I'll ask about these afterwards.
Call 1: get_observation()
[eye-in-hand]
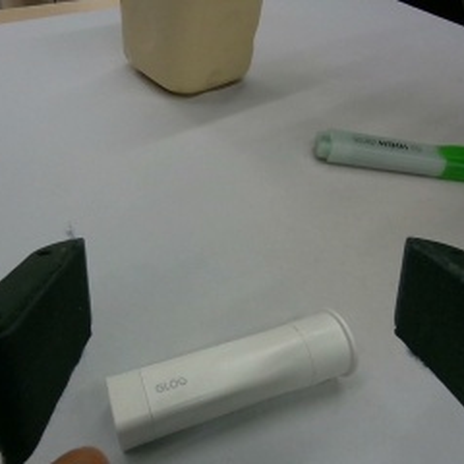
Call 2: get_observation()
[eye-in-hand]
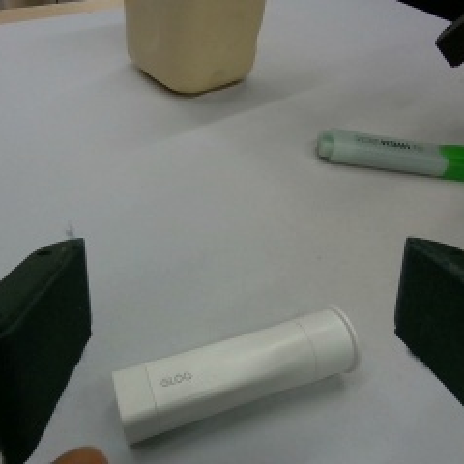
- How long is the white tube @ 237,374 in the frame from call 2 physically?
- Around 8.6 cm.
